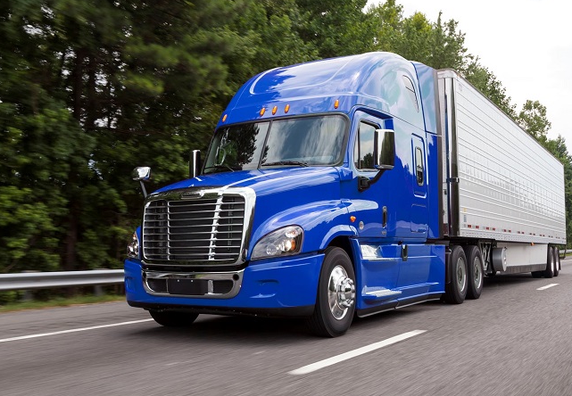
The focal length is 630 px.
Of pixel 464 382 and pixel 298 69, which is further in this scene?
pixel 298 69

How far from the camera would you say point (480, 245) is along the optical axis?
1282 cm

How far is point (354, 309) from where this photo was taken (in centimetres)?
724

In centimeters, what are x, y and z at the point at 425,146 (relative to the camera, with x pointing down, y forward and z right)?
(-81, 997, 219)

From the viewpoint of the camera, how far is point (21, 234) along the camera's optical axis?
1176 cm

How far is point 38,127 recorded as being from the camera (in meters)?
11.7

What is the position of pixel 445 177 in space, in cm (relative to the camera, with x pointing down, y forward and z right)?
(-36, 1083, 274)

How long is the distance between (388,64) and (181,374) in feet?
18.6

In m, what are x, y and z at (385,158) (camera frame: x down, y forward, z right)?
(-0.47, 7.52, 1.18)

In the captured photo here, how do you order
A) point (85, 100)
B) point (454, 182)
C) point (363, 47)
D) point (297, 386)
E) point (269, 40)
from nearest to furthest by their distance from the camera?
point (297, 386)
point (454, 182)
point (85, 100)
point (269, 40)
point (363, 47)

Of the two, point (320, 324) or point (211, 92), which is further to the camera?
point (211, 92)

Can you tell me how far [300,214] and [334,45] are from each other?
2084cm

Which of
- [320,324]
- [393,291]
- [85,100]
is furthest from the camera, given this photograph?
[85,100]

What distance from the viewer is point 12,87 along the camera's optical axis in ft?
37.6

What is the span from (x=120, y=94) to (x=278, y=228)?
900 centimetres

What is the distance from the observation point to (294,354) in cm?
583

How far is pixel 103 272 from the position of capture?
1188cm

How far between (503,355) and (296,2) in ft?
77.6

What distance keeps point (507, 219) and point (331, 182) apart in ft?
28.8

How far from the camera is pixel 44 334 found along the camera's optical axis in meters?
7.23

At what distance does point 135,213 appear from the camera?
15.3 metres

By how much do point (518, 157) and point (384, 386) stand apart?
42.7 ft

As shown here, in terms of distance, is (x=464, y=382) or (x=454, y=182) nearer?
(x=464, y=382)
